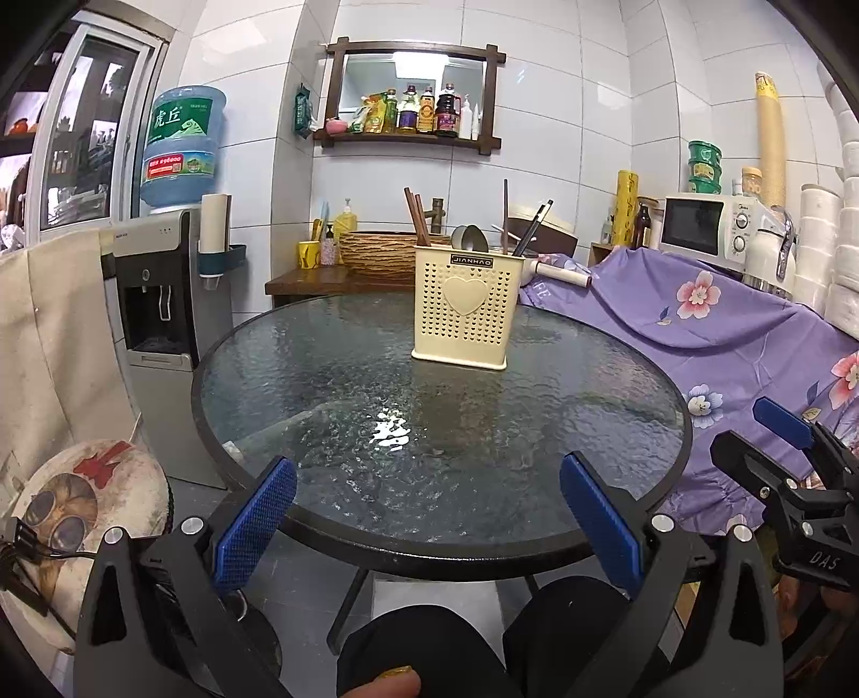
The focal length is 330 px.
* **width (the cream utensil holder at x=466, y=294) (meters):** 0.13
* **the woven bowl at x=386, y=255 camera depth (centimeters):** 94
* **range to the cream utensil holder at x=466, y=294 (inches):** 16
